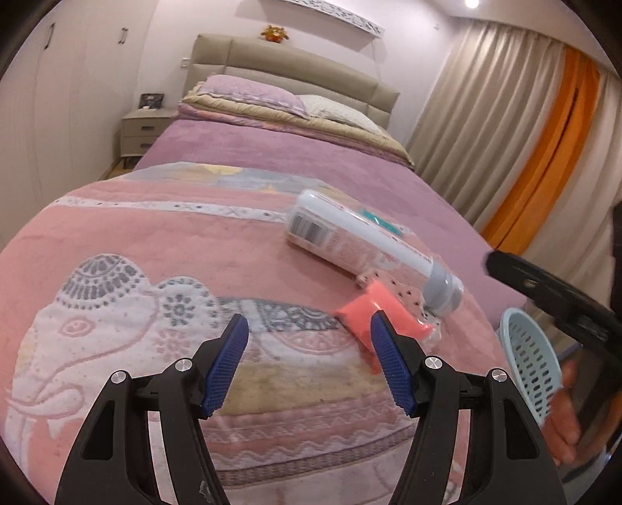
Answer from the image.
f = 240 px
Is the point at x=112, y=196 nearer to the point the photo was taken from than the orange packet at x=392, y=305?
No
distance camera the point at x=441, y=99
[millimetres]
1811 millimeters
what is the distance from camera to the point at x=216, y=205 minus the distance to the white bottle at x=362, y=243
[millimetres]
42 millimeters
